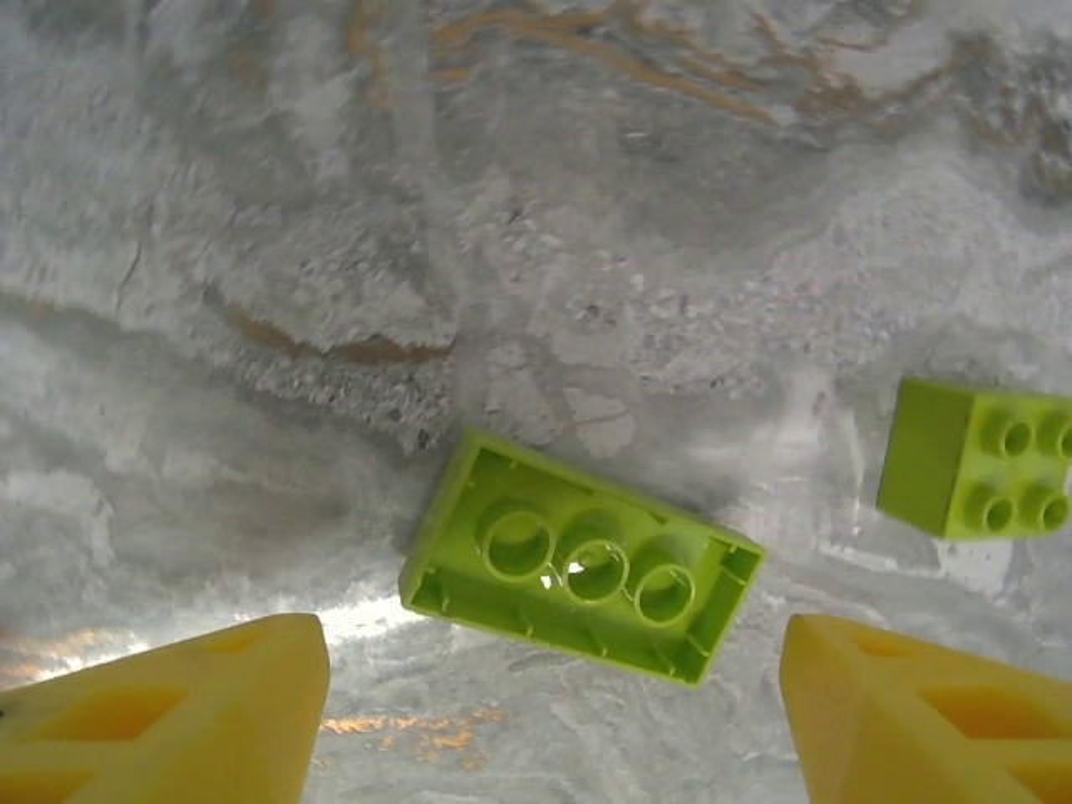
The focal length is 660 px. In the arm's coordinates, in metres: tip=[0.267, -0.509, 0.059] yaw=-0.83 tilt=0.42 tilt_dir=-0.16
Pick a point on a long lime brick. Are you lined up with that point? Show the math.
Long lime brick: at (578, 578)
Spot straight below the gripper: (507, 578)
Gap right in the image ≈ 0.014 m
Gap up in the image ≈ -0.004 m
Image right, in the arm's axes = (cos(yaw), sin(yaw)) = (cos(-0.83), sin(-0.83)) = (0.675, -0.738)
Image up, in the arm's axes = (-sin(yaw), cos(yaw)) = (0.738, 0.675)
Move = gap right * image right + gap up * image up = 0.014 * (0.675, -0.738) + (-0.004) * (0.738, 0.675) = (0.006, -0.013) m
New position = tip + move = (0.267, -0.509) + (0.006, -0.013) = (0.273, -0.522) m
Length of the move = sqrt(0.006^2 + (-0.013)^2) = 0.014 m
Lined up (within 0.02 m)? 0.014 < 0.02, so yes
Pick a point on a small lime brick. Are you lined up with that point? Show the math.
Small lime brick: at (975, 456)
Spot straight below the gripper: (507, 578)
Gap right in the image ≈ 0.096 m
Gap up in the image ≈ 0.015 m
Image right, in the arm's axes = (cos(yaw), sin(yaw)) = (cos(-0.83), sin(-0.83)) = (0.675, -0.738)
Image up, in the arm's axes = (-sin(yaw), cos(yaw)) = (0.738, 0.675)
Move = gap right * image right + gap up * image up = 0.096 * (0.675, -0.738) + 0.015 * (0.738, 0.675) = (0.076, -0.061) m
New position = tip + move = (0.267, -0.509) + (0.076, -0.061) = (0.343, -0.570) m
Length of the move = sqrt(0.076^2 + (-0.061)^2) = 0.097 m
Lined up (within 0.02 m)? 0.097 >= 0.02, so no
